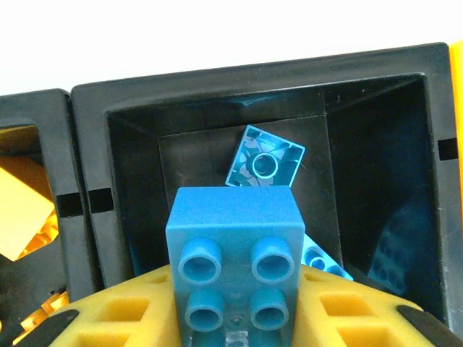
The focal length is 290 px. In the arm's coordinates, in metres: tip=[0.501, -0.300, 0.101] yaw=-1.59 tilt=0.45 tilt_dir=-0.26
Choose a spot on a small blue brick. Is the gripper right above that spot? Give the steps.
Small blue brick: at (315, 258)
Going straight down, the gripper lands at: (236, 278)
Error right in the picture ≈ 0.047 m
Error up in the picture ≈ -0.011 m, after correcting for the viewing angle (in raw pixels, the point is above the landing spot)
Picture right, in the arm's axes = (cos(yaw), sin(yaw)) = (cos(-1.59), sin(-1.59)) = (-0.019, -1.000)
Picture up, in the arm's axes = (-sin(yaw), cos(yaw)) = (1.000, -0.019)
Move = error right · picture right + error up · picture up = 0.047 · (-0.019, -1.000) + (-0.011) · (1.000, -0.019) = (-0.012, -0.047) m
Goal = tip + move = (0.501, -0.300) + (-0.012, -0.047) = (0.489, -0.347) m
Distance to move = √((-0.012)² + (-0.047)²) = 0.049 m
Lined up (within 0.02 m)? 0.049 ≥ 0.02, so no
